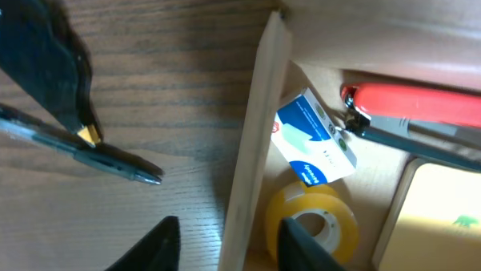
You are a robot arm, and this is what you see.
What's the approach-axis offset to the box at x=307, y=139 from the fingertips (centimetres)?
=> Around 5.7 cm
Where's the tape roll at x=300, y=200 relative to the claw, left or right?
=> Right
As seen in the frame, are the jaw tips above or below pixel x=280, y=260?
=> Above
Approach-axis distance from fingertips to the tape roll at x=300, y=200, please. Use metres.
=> Around 0.051 m
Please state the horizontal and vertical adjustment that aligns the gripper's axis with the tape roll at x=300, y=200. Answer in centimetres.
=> 4.4 cm right / 2.9 cm down
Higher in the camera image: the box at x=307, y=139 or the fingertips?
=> The box at x=307, y=139
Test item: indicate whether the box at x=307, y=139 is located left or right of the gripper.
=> Right
